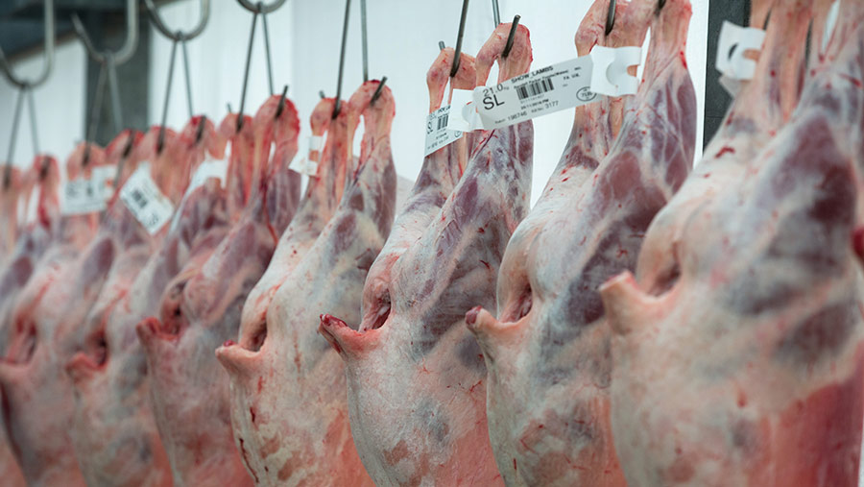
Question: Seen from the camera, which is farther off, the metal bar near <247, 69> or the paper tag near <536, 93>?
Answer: the metal bar

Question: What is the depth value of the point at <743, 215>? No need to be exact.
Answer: ~5 feet

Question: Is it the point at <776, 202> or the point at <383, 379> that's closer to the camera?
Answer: the point at <776, 202>

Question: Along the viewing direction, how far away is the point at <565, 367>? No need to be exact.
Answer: ~5 feet

